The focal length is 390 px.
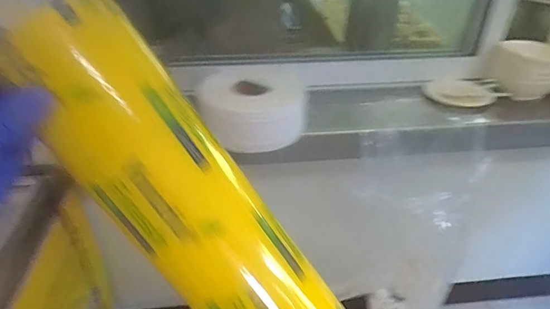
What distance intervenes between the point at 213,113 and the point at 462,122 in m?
0.555

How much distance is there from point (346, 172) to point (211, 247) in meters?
0.649

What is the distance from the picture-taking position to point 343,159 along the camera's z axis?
2.777 feet

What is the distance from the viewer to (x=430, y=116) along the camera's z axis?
2.907 ft

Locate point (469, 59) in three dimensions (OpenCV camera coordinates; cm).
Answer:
(49.3, -24.0, 99.6)

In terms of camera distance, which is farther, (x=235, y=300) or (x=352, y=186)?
(x=352, y=186)

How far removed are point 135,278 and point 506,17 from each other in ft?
4.091

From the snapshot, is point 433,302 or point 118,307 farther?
point 118,307

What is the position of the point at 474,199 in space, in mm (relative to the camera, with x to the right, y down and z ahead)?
(455, 103, 892)

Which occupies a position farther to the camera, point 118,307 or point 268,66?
point 118,307

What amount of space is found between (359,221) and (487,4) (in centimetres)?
61.1

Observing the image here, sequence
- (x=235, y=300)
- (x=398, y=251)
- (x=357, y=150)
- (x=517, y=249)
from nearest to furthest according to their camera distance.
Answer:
(x=235, y=300)
(x=357, y=150)
(x=398, y=251)
(x=517, y=249)

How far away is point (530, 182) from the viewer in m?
1.251

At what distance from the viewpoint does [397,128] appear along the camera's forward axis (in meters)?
0.837

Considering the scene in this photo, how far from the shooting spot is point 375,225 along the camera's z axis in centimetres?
95.4

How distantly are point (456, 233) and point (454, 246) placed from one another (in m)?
0.035

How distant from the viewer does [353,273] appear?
1.047 m

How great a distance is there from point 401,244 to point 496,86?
45.8 centimetres

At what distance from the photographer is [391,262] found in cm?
100.8

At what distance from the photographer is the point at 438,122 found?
869 mm

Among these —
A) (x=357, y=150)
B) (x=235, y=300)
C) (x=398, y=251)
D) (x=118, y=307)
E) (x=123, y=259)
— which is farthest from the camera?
(x=118, y=307)

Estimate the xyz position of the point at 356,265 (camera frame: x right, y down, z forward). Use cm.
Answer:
(21.6, 29.4, 103.6)

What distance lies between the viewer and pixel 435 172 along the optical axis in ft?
2.892
